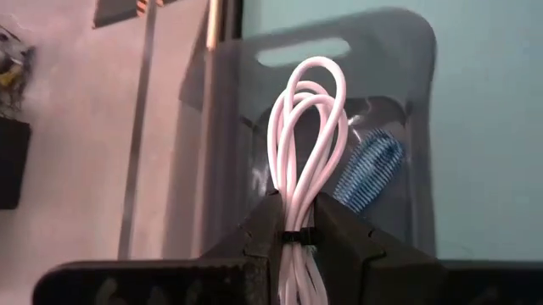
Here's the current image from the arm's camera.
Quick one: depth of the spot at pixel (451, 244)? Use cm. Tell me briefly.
The z-distance from the camera to the spot at pixel (451, 244) is 16.8cm.
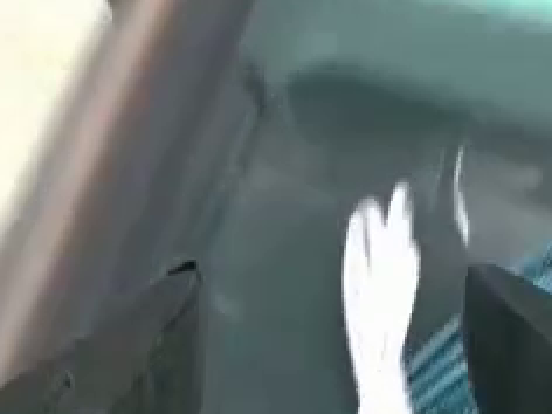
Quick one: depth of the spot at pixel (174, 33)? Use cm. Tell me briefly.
The z-distance from the camera to the spot at pixel (174, 33) is 24.4cm.
